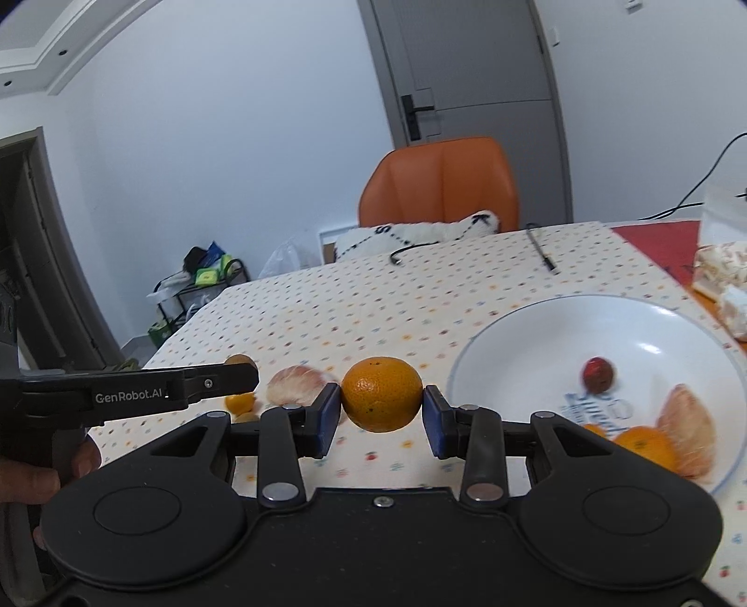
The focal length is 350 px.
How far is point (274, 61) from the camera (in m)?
1.390
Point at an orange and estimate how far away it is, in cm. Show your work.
Pixel: (382, 391)
Opposite edges: (382, 356), (382, 432)
Span in pixels = 432 - 356 = 76 px
Actual span ~ 2.9 cm
Depth = focal length * actual span / span in pixels = 350 * 2.9 / 76 = 13.4 cm
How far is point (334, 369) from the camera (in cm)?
31.8
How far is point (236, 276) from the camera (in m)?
1.868
